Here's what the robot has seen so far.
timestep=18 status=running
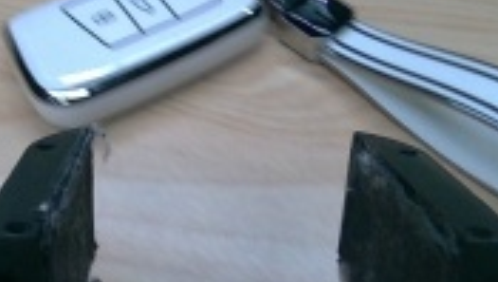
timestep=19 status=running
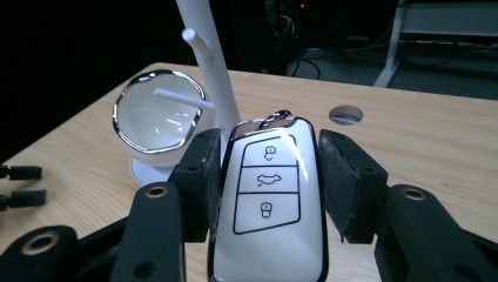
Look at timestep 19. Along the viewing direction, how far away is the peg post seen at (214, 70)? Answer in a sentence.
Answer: Relative to the camera, the peg post seen at (214, 70) sits at a depth of 187 mm.
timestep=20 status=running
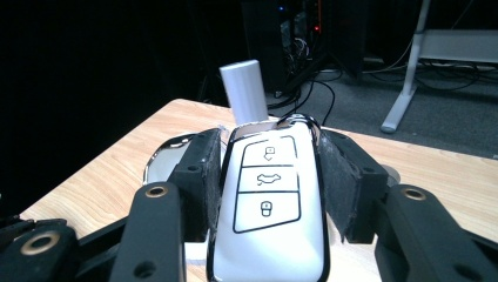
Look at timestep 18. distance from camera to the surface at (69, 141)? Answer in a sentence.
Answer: The surface at (69, 141) appears at a camera distance of 96 mm.
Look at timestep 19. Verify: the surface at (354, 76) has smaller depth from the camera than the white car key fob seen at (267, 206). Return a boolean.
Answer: False
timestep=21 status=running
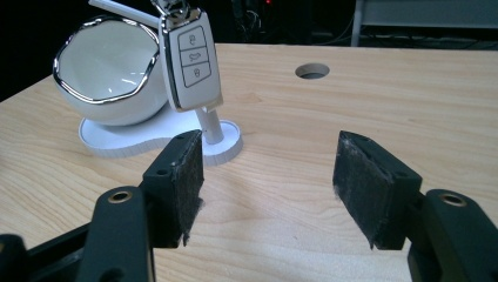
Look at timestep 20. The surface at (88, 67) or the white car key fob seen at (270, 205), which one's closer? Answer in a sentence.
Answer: Of the white car key fob seen at (270, 205) and the surface at (88, 67), the shallower in depth is the white car key fob seen at (270, 205).
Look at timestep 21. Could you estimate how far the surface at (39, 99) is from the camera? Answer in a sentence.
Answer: The scene depth at the surface at (39, 99) is 472 mm.
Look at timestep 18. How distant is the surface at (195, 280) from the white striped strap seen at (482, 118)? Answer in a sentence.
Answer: Measured in 3D, the distance from the white striped strap seen at (482, 118) to the surface at (195, 280) is 73 mm.
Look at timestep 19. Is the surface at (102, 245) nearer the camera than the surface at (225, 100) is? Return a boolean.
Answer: True
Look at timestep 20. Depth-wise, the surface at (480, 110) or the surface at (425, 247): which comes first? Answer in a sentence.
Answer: Looking at the surface at (480, 110) and the surface at (425, 247), what sits nearer the lens is the surface at (425, 247).
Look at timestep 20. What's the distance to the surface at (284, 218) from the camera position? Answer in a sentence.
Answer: From where the picture was taken, the surface at (284, 218) is about 86 mm away.
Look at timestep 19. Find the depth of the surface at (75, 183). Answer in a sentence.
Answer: The z-distance from the camera to the surface at (75, 183) is 406 mm.
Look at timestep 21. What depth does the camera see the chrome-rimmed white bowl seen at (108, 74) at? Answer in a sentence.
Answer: The chrome-rimmed white bowl seen at (108, 74) appears at a camera distance of 343 mm.
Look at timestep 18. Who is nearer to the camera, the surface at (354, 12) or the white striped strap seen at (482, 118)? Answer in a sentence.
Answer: Of the surface at (354, 12) and the white striped strap seen at (482, 118), nearest the camera position is the white striped strap seen at (482, 118).
